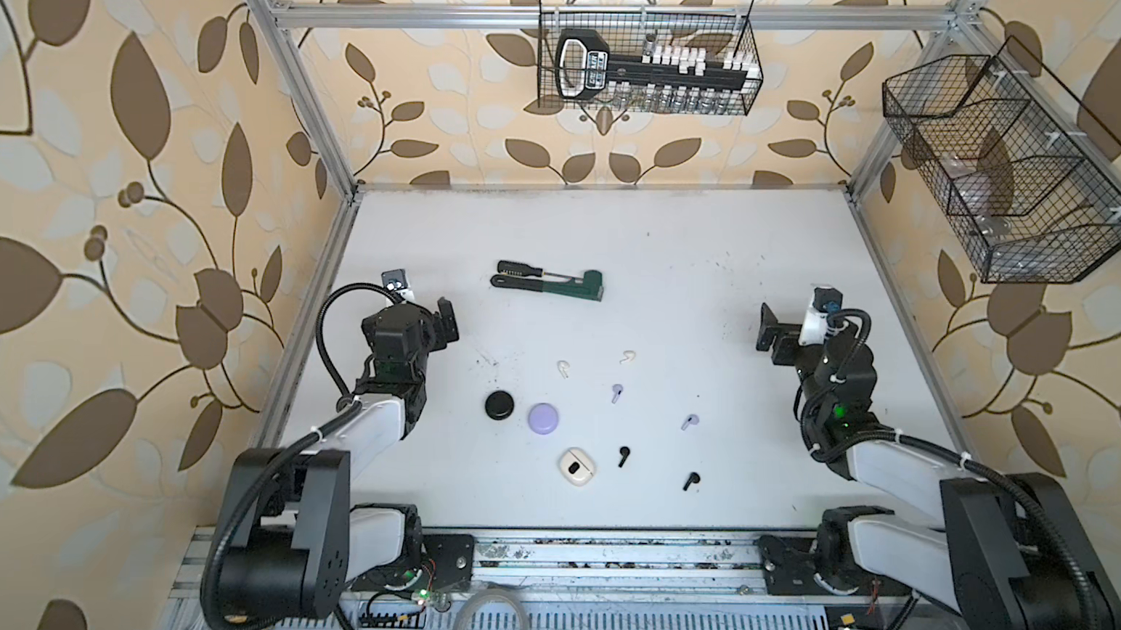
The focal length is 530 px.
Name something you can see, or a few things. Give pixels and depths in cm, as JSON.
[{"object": "socket set rail in basket", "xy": [662, 75], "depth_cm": 84.6}, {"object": "grey tape roll", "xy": [502, 596], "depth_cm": 69.0}]
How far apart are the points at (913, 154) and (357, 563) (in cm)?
92.8
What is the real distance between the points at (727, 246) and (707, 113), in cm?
32.4
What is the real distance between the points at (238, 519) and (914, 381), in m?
1.014
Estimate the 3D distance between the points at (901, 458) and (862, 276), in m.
0.602
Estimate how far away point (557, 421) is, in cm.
88.2
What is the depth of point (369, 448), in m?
0.560
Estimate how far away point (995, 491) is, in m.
0.458
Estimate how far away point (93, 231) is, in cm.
61.3
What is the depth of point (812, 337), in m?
0.782
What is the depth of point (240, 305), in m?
0.894
